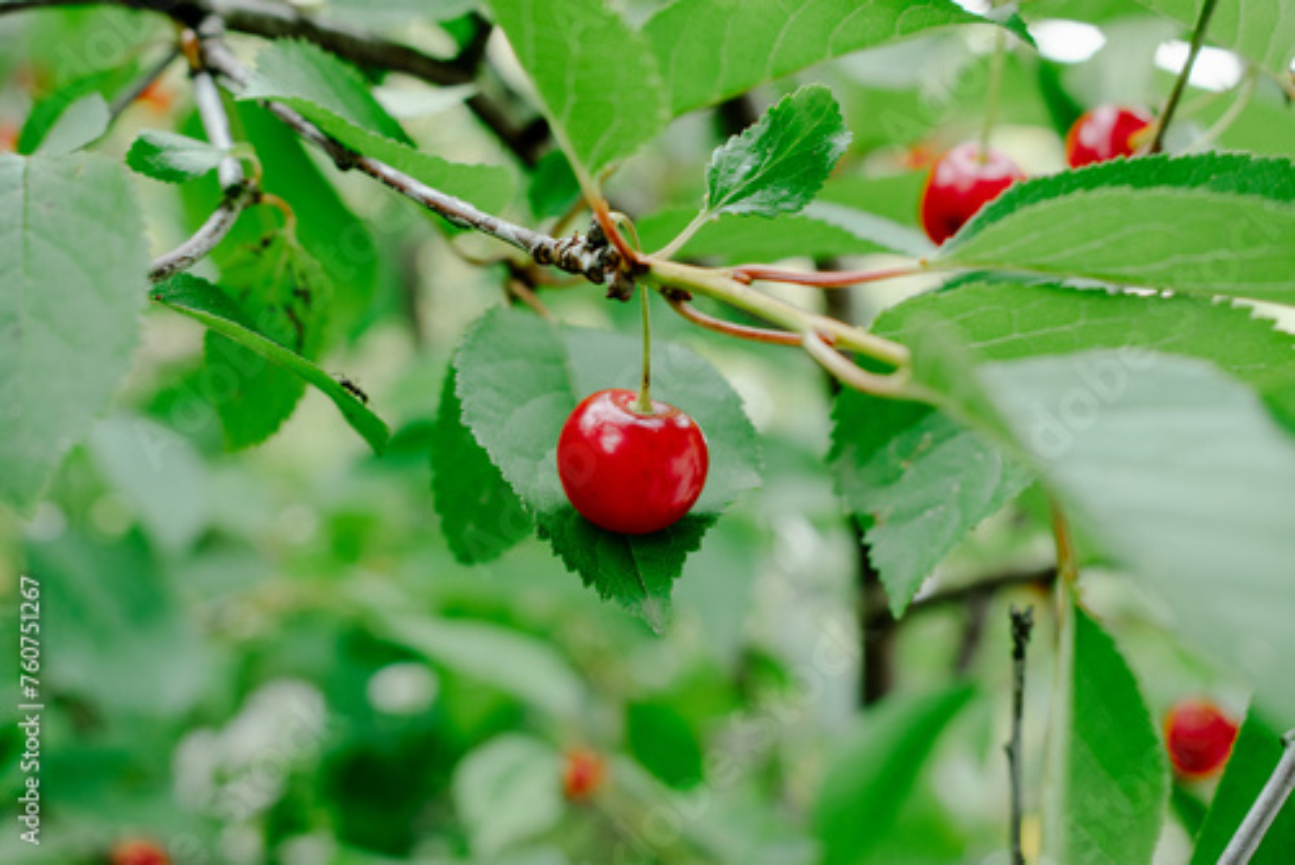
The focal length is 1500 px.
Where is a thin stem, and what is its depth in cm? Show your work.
Pixel: (775, 309)
Edge pixels: (646, 262), (910, 358)
Size in pixels = sqrt((910 - 646)^2 + (358 - 262)^2) = 281 px
True size: about 3.3 cm
Distance from the camera = focal length * true size / size in pixels = 1500 * 3.3 / 281 = 17.6 cm
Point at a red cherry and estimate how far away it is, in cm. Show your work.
Pixel: (630, 462)
Edge pixels: (560, 438), (703, 485)
Size in pixels = sqrt((703 - 560)^2 + (485 - 438)^2) = 151 px
True size: about 1.9 cm
Distance from the camera = focal length * true size / size in pixels = 1500 * 1.9 / 151 = 18.9 cm
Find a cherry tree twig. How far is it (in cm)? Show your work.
Pixel: (226, 172)
Edge pixels: (192, 32), (203, 257)
Size in pixels = sqrt((203 - 192)^2 + (257 - 32)^2) = 225 px
True size: about 3.1 cm
Distance from the camera = focal length * true size / size in pixels = 1500 * 3.1 / 225 = 20.7 cm
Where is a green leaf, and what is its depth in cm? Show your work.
Pixel: (537, 410)
Edge pixels: (477, 322), (698, 545)
Size in pixels = sqrt((698 - 477)^2 + (545 - 322)^2) = 314 px
True size: about 4.4 cm
Distance from the camera = focal length * true size / size in pixels = 1500 * 4.4 / 314 = 21.0 cm
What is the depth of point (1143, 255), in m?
0.179
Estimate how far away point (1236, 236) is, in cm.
17.6
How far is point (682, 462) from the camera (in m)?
0.192
